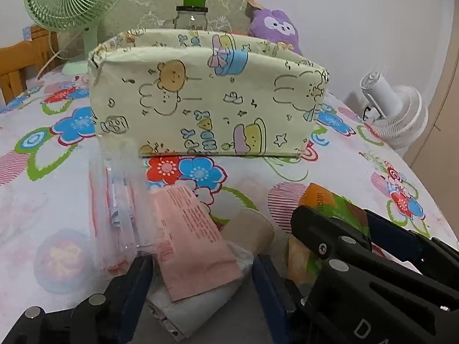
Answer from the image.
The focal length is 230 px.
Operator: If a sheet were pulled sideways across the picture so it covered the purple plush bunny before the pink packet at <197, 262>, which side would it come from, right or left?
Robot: right
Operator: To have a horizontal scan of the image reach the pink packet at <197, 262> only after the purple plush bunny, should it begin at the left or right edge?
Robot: right
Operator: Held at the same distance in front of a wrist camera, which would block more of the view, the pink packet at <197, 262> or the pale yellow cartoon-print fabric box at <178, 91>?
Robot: the pale yellow cartoon-print fabric box
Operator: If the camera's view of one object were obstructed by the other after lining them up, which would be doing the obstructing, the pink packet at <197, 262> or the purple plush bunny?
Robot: the pink packet
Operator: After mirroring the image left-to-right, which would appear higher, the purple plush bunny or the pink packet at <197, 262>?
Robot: the purple plush bunny
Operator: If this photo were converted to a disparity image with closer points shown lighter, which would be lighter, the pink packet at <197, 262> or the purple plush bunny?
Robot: the pink packet
